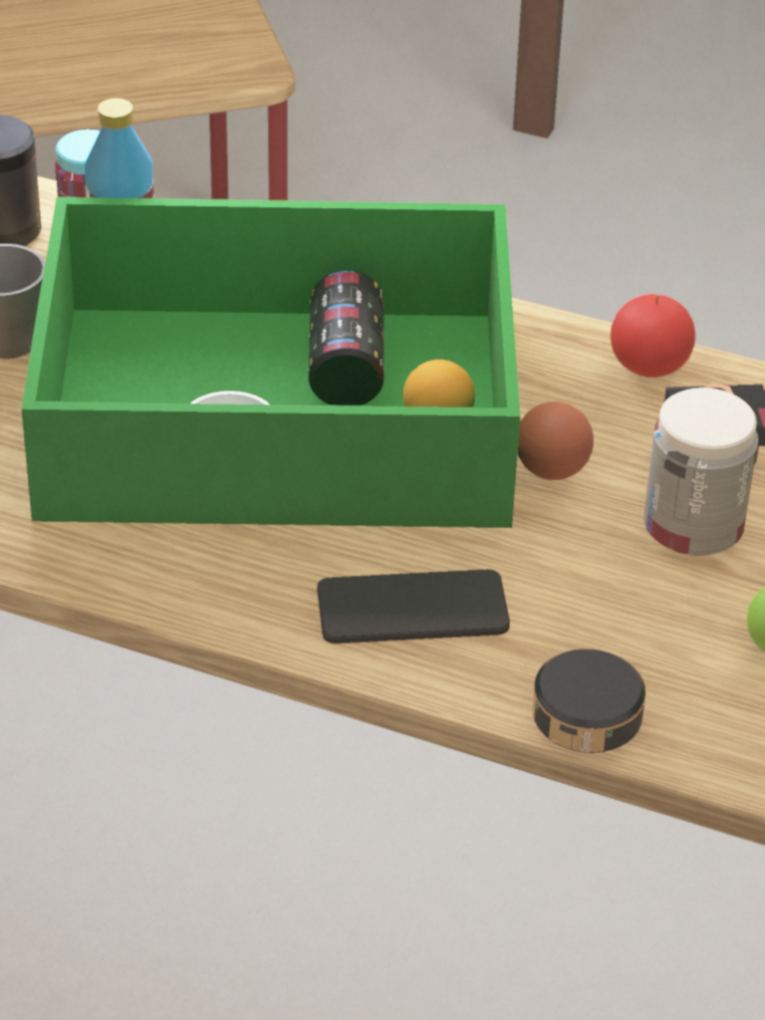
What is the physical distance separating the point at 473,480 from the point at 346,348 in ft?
0.613

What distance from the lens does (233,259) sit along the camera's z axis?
229.5 cm

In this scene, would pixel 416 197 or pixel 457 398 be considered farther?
pixel 416 197

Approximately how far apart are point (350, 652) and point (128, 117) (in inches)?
21.60

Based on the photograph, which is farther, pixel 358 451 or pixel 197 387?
pixel 197 387

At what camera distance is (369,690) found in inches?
77.74

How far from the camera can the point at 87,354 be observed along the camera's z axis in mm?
2283

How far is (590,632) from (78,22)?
1850 millimetres

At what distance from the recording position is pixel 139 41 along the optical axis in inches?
140.14

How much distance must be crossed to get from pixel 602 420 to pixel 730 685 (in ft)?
1.100

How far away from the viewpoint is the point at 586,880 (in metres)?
3.024

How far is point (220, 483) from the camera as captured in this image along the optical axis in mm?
2089

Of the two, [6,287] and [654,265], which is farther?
[654,265]

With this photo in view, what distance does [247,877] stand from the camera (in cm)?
301.6

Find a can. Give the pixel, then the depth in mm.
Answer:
(589, 700), 1923 mm

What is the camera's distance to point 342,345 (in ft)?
7.194

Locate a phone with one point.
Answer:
(412,606)

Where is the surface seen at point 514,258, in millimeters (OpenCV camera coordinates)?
(206, -393, 3976)

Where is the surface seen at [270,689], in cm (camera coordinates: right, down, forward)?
(-8.8, 14.2, 200.7)
